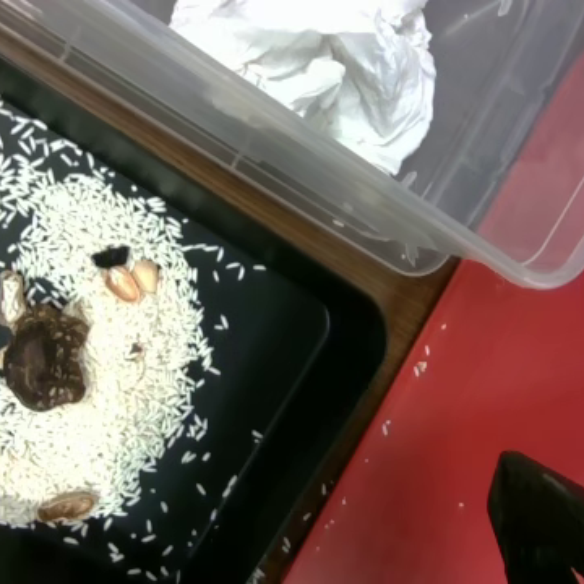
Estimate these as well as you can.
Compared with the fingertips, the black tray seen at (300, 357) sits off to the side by 0.03 m to the right.
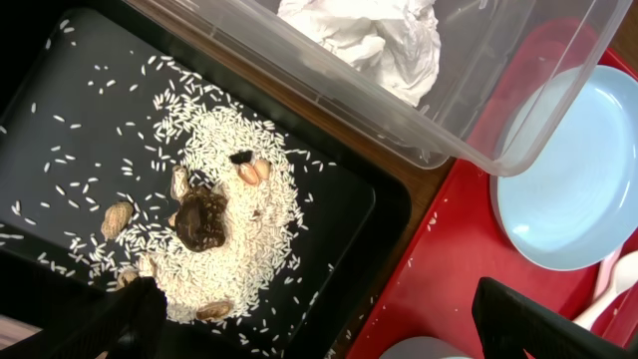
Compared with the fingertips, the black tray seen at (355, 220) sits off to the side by 0.03 m to the right.
